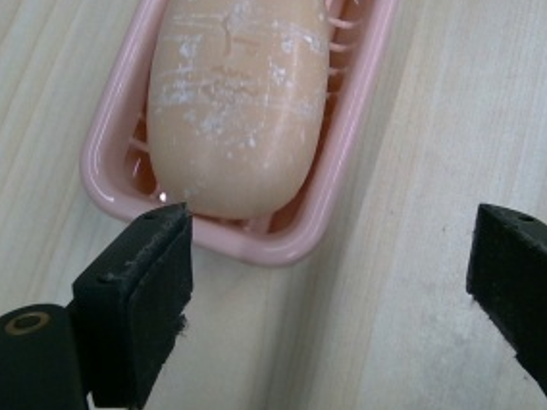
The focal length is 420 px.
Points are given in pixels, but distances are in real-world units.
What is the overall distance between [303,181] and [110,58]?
10.3cm

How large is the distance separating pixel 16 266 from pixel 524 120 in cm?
21.4

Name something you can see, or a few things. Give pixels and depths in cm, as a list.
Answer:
- pink soap dish [112, 156]: 14.7 cm

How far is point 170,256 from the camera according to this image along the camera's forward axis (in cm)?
8.4

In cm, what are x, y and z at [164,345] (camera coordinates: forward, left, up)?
(8.3, 2.1, -2.8)

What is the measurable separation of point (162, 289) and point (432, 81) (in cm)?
14.0

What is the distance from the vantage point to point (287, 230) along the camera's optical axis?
13.5 centimetres

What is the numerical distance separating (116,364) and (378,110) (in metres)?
0.136

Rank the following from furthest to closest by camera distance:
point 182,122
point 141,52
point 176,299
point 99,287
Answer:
1. point 141,52
2. point 182,122
3. point 176,299
4. point 99,287

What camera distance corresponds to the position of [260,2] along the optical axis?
0.429 feet

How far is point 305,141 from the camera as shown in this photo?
0.131 metres

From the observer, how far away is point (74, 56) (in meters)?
0.179

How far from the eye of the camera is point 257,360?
161mm

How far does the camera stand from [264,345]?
16.2 centimetres

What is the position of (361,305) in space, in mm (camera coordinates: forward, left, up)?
(161, -34, -39)

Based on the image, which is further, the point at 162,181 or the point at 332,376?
the point at 332,376

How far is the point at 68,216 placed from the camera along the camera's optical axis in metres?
0.172

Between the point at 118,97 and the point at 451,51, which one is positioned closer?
the point at 118,97
